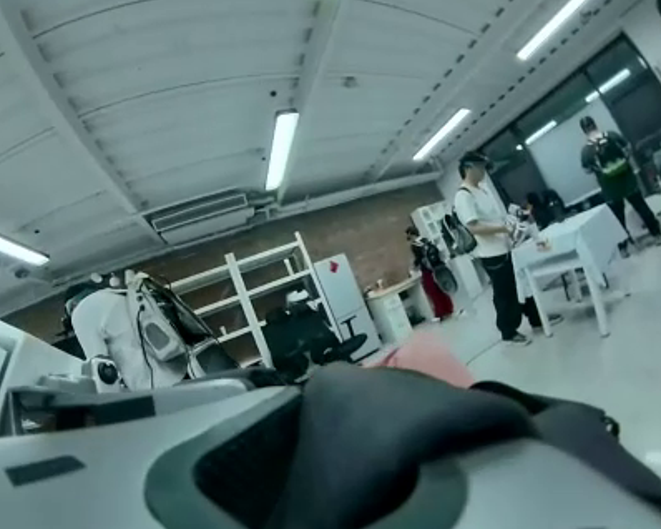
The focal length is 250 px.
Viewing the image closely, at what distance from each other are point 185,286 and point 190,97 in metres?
2.31

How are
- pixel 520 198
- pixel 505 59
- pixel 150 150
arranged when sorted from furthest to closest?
1. pixel 520 198
2. pixel 505 59
3. pixel 150 150

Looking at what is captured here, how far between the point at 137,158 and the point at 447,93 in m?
3.61

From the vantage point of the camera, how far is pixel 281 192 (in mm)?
3545

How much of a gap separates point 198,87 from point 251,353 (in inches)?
125.57

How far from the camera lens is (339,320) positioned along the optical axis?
3.32 metres

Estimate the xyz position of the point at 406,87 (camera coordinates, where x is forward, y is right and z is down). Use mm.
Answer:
(2580, 920, -2098)

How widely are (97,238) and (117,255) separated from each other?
21.87 inches

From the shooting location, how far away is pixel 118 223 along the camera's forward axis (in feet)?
8.29

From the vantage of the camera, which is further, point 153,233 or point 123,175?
point 153,233

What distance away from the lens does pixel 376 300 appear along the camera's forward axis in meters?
3.75

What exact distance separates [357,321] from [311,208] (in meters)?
1.97

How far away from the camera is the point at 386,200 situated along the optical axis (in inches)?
185.24

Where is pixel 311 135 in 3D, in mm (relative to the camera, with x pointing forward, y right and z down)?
(2881, -223, -1586)

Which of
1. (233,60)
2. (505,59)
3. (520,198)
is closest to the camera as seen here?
(233,60)

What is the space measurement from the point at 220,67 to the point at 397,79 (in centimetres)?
191.4

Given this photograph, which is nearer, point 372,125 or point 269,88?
point 269,88

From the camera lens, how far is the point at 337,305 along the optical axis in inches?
133.01

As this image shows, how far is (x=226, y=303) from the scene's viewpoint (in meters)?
3.01

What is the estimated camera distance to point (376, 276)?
167.33 inches

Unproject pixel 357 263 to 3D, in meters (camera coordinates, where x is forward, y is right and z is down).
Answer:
(4.223, 0.464, -0.013)

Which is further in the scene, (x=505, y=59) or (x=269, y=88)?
(x=505, y=59)

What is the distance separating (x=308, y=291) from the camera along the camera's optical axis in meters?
3.42
